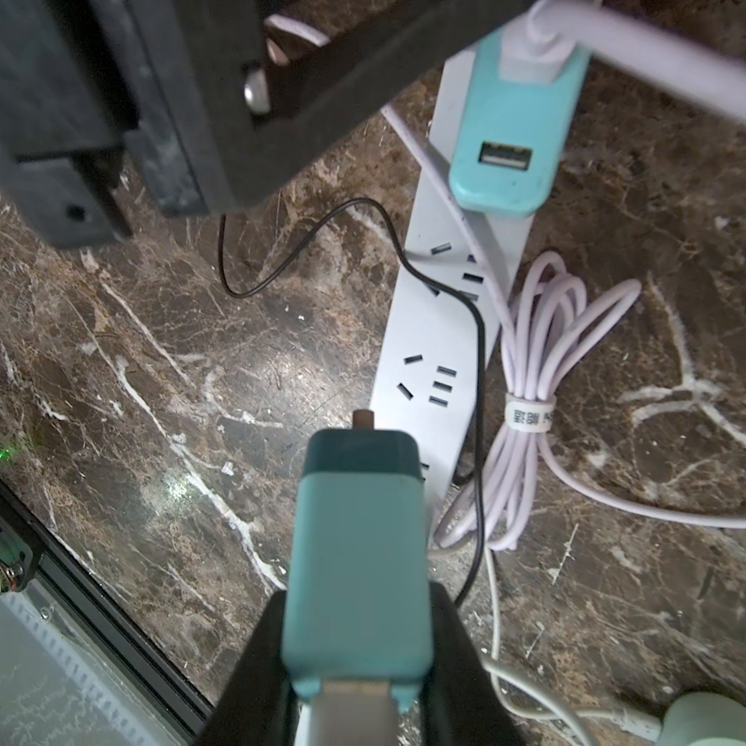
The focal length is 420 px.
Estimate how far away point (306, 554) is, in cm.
7.8
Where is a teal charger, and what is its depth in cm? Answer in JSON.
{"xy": [356, 607], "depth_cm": 7.3}
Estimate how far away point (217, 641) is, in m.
0.315
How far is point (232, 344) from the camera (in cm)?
24.1
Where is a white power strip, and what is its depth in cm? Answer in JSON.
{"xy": [423, 392], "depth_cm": 17.9}
